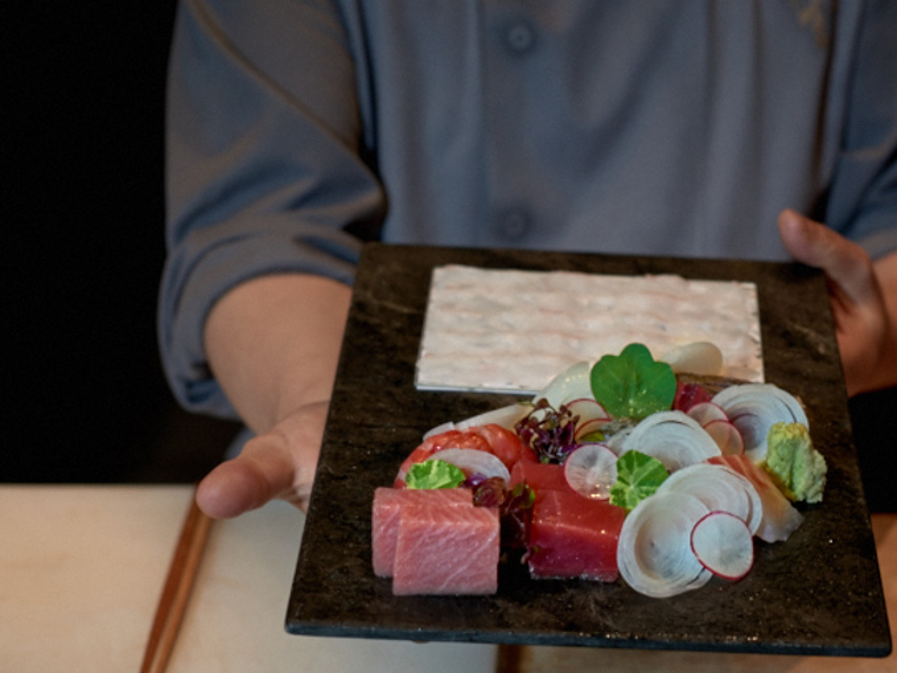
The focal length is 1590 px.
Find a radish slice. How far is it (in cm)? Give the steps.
Pixel: (758, 413)
Endpoints: (714, 402), (809, 423)
Apparent span = sqrt((809 - 714)**2 + (423 - 402)**2) = 97 px
Real span ~ 5.2 cm
Depth = focal length * real span / apparent span = 1590 * 5.2 / 97 = 85.2 cm
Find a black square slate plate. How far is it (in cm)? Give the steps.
Pixel: (593, 615)
Endpoints: (324, 451), (868, 530)
Apparent span = sqrt((868 - 324)**2 + (530 - 451)**2) = 550 px
Real span ~ 27.4 cm
Depth = focal length * real span / apparent span = 1590 * 27.4 / 550 = 79.2 cm
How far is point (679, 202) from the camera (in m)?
1.11
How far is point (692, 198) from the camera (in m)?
1.11
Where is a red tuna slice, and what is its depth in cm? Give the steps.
Pixel: (447, 550)
Endpoints: (395, 558), (498, 544)
Apparent span = sqrt((498 - 395)**2 + (558 - 544)**2) = 104 px
Real span ~ 4.9 cm
Depth = focal length * real span / apparent span = 1590 * 4.9 / 104 = 74.9 cm
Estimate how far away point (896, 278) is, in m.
1.12
